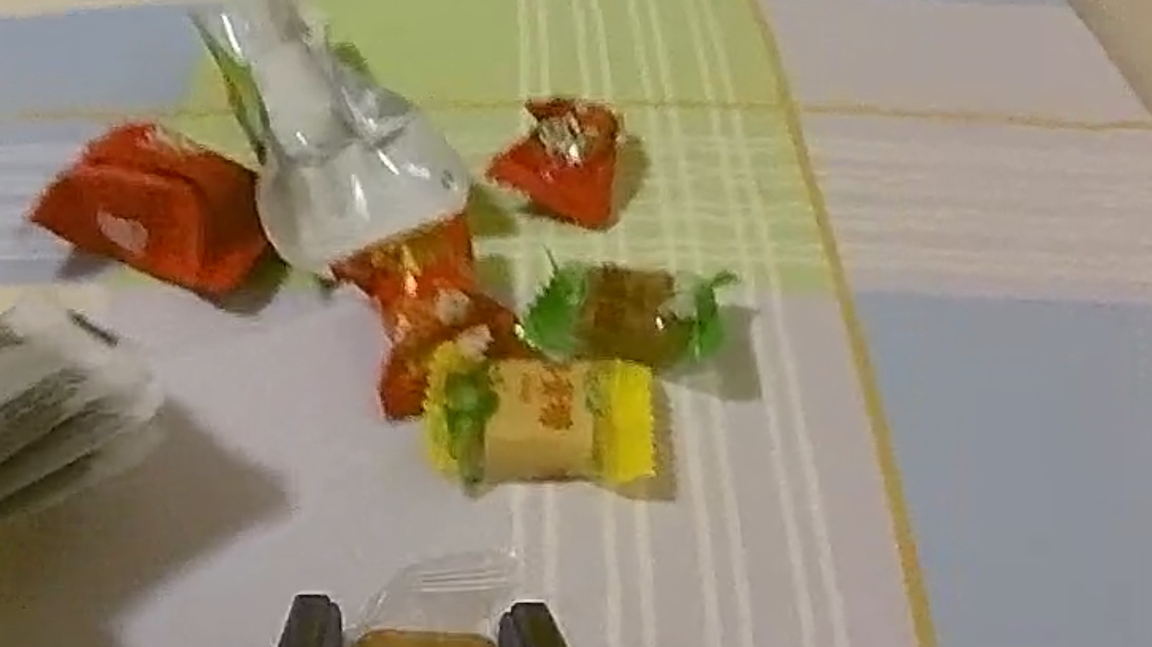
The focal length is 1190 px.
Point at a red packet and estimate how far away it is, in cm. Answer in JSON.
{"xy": [145, 197], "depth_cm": 28.0}
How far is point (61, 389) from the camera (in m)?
0.207
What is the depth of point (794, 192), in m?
0.291
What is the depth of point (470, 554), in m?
0.222
